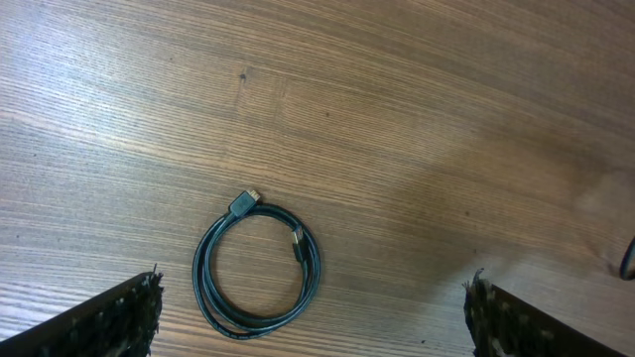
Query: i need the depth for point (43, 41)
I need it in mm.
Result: 256
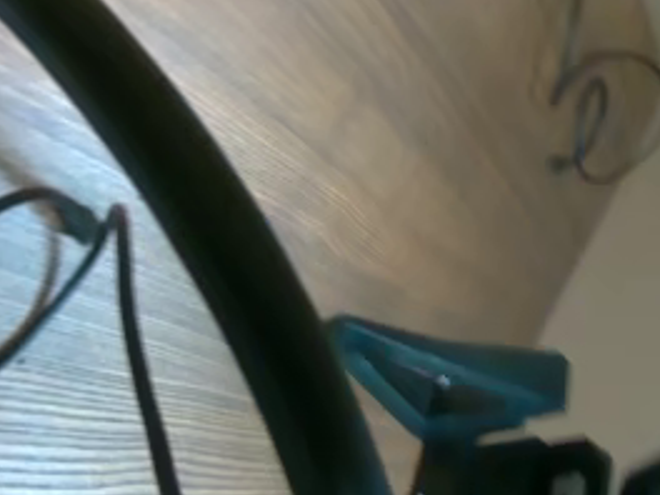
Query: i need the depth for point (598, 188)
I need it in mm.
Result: 952
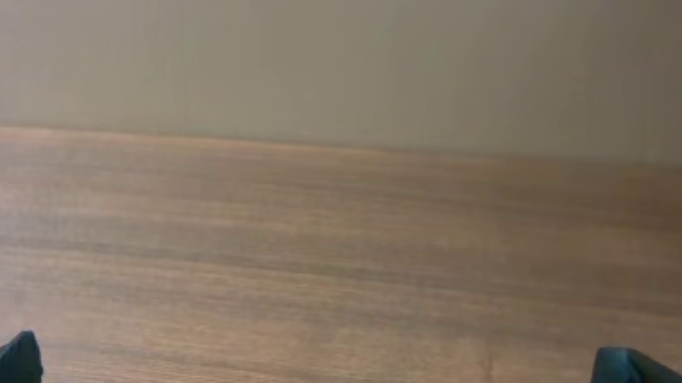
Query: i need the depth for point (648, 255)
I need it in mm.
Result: 466
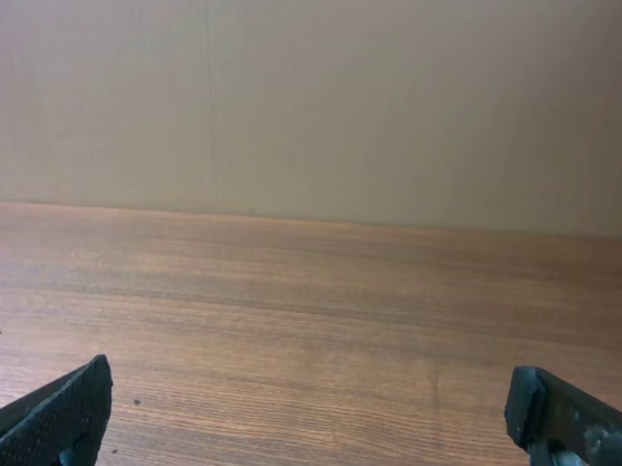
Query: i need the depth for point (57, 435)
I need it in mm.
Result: 77
